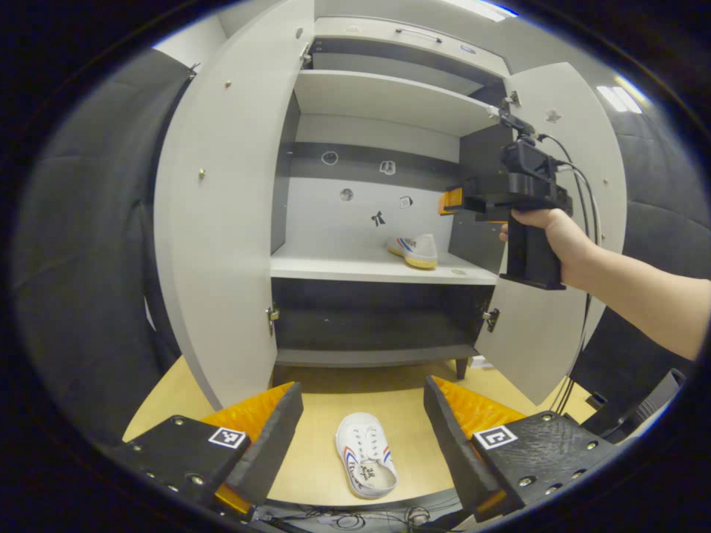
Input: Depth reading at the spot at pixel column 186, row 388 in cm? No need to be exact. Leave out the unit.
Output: 38
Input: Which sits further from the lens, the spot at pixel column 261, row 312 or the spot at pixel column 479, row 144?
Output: spot at pixel column 479, row 144
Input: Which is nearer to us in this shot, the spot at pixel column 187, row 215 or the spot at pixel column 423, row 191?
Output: spot at pixel column 187, row 215
